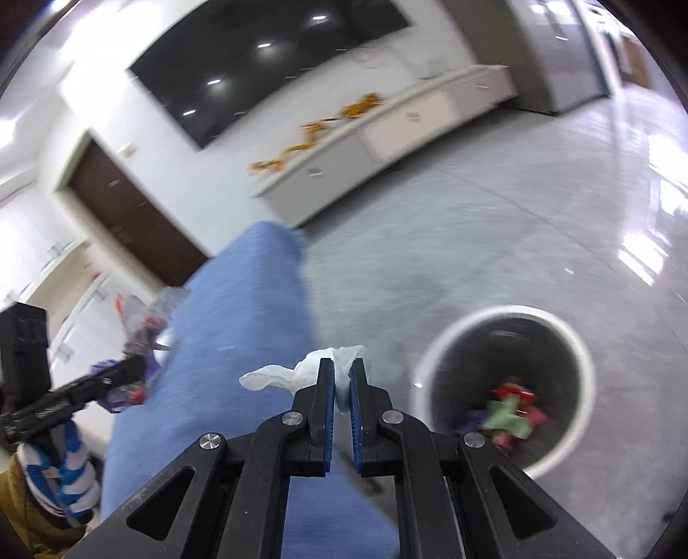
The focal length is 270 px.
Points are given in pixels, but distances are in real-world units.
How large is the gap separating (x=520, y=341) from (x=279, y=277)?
39.9 cm

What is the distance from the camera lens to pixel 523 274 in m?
0.604

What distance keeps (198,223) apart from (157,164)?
0.516 metres

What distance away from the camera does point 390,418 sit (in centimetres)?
7.8

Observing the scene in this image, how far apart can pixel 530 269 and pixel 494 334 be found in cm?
39.7

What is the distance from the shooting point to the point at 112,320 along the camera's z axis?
1669mm

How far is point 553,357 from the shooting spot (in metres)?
0.292

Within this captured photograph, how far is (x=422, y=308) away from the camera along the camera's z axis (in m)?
0.751

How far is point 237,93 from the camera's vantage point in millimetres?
1047

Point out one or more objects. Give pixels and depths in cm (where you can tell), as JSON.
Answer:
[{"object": "bin", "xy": [576, 343]}, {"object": "white scrap", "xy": [301, 370], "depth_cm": 13.0}]

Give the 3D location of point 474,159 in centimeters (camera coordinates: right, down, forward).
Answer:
(68.3, -71.2, 107.8)

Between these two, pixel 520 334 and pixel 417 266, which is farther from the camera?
pixel 417 266

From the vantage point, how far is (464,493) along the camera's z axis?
5.2cm

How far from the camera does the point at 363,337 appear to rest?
0.809 m

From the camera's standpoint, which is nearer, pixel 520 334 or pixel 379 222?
pixel 520 334

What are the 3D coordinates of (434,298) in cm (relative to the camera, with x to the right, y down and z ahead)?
(28.0, -0.4, 74.6)

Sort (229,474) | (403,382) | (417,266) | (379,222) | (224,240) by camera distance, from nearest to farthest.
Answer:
(229,474) < (403,382) < (417,266) < (379,222) < (224,240)

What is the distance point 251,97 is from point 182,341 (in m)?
1.386
